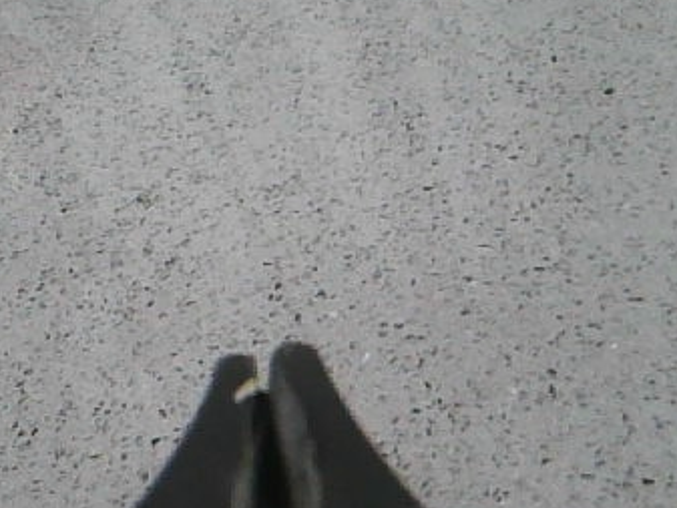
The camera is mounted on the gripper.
whats closer to the camera pixel (485,61) or pixel (47,456)
Reply in plain English.

Pixel (47,456) sits closer.

Compared with pixel (177,262), is pixel (163,504) closer to the camera? (yes/no)

Yes.

What depth does the camera see pixel (193,99) at, in cm? Reply in plain English.

39.2 cm.

i need the depth for pixel (131,338)
I need it in cm. Reply in plain English.

The camera is 31.6 cm from pixel (131,338).

